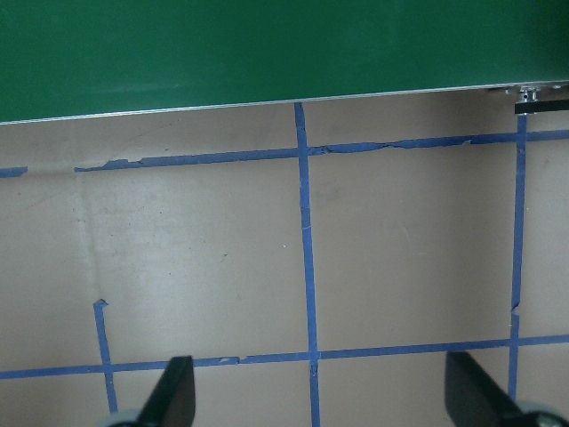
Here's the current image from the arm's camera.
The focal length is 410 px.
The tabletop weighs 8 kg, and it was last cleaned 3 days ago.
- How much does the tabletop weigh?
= 8 kg
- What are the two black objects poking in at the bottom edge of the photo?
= They look like the fingers of the gripper.
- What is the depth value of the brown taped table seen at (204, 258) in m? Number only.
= 0.476
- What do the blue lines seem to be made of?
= They seem to be made of adhesive tape.
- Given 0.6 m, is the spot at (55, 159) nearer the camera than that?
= yes
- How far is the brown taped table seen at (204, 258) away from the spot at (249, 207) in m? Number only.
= 0.079
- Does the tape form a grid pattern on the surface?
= Yes, the strips of tape cross to form a grid.
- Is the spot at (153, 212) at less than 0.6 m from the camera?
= yes
